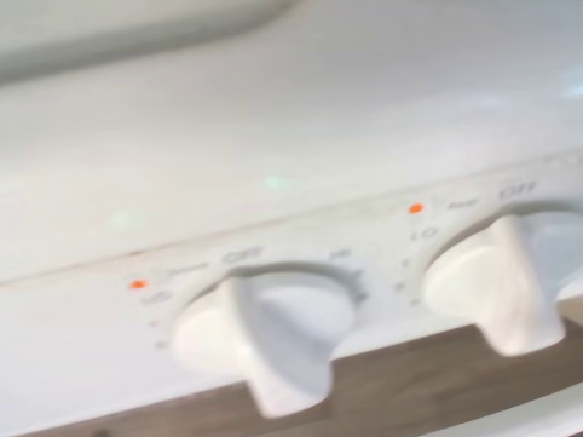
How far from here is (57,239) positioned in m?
0.16

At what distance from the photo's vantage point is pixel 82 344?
0.643 feet

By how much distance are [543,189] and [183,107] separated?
9.3cm

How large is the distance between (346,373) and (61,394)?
852mm

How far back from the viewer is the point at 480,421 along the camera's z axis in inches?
11.55

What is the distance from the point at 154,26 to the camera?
6.26 inches

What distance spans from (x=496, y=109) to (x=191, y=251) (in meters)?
0.08

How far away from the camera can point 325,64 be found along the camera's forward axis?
0.476ft

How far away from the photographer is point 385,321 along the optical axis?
8.76 inches

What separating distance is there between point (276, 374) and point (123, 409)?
0.08m

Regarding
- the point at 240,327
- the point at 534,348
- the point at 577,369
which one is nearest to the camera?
the point at 240,327

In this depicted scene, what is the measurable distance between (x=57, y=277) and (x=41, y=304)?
0.01m

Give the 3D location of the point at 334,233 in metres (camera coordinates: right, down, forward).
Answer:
(0.011, 0.004, 0.177)

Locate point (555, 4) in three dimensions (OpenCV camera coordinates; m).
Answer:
(0.053, -0.043, 0.147)

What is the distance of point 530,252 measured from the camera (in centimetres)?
17.6

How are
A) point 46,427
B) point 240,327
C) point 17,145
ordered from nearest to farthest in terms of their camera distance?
point 17,145 < point 240,327 < point 46,427

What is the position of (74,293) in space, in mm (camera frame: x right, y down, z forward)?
(-52, 18, 175)

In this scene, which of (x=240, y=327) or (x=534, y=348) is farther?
(x=534, y=348)

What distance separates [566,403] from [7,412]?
0.20 meters

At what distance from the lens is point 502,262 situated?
17.8cm

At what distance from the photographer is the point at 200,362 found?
0.653 feet

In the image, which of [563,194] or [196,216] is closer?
[196,216]

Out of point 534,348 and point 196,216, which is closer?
point 196,216
